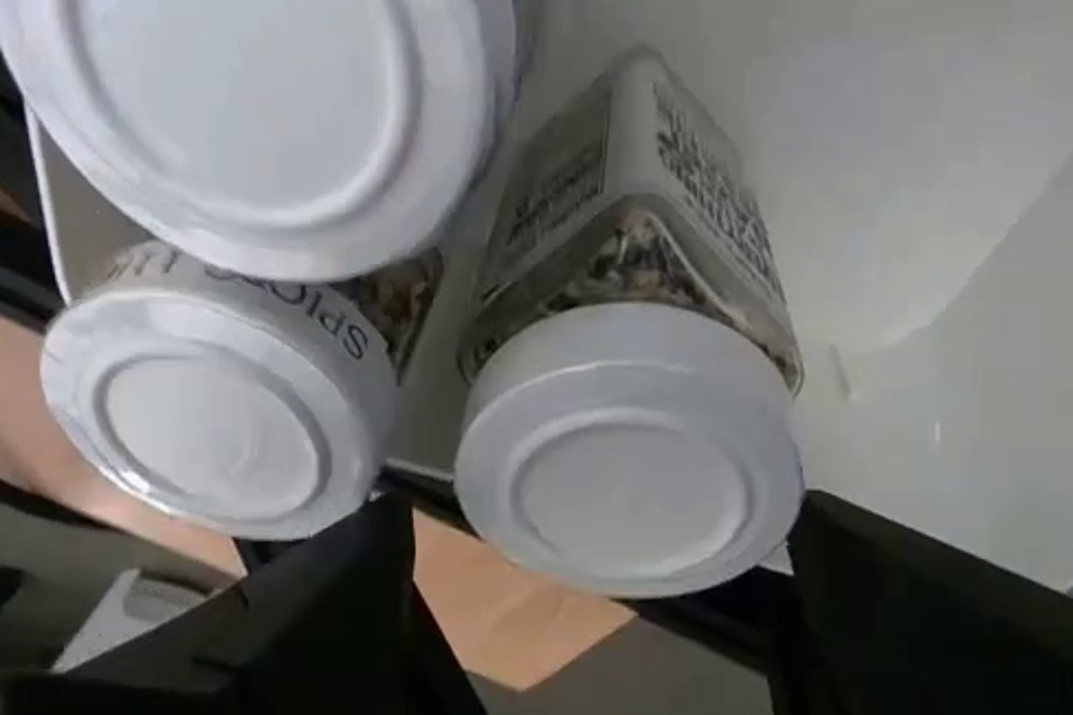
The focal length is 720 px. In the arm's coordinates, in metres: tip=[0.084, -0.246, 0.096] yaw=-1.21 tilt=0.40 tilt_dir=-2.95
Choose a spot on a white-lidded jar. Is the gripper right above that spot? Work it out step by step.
White-lidded jar: at (632, 441)
Where the gripper would land: (593, 527)
Offset right in the picture: about 0.003 m
Offset up in the picture: about 0.027 m
Picture right, in the arm's axes = (cos(yaw), sin(yaw)) = (cos(-1.21), sin(-1.21)) = (0.353, -0.936)
Picture up, in the arm's axes = (-sin(yaw), cos(yaw)) = (0.936, 0.353)
Move = offset right * picture right + offset up * picture up = 0.003 * (0.353, -0.936) + 0.027 * (0.936, 0.353) = (0.026, 0.007) m
New position = tip + move = (0.084, -0.246) + (0.026, 0.007) = (0.110, -0.239) m
Distance to move = sqrt(0.026^2 + 0.007^2) = 0.027 m
Lined up (within 0.02 m)? 0.027 >= 0.02, so no
